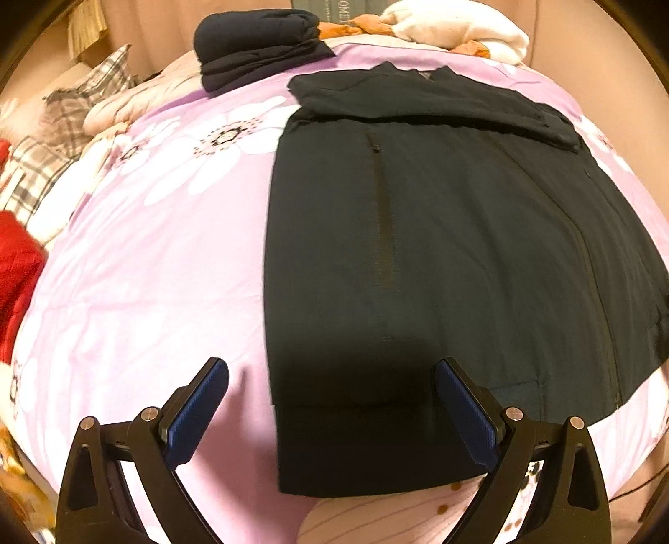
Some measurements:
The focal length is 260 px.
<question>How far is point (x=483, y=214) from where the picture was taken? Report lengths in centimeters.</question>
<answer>Approximately 15.8 cm.</answer>
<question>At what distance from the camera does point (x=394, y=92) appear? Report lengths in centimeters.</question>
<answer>It's roughly 26.1 cm from the lens.</answer>
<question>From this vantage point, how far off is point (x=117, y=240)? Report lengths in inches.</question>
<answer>7.9 in or so.</answer>
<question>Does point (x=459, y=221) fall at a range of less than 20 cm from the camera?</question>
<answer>yes</answer>
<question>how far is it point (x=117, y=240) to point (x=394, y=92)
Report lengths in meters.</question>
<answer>Roughly 0.376 m.</answer>
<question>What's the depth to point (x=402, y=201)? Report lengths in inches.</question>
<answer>Close to 6.8 in.</answer>
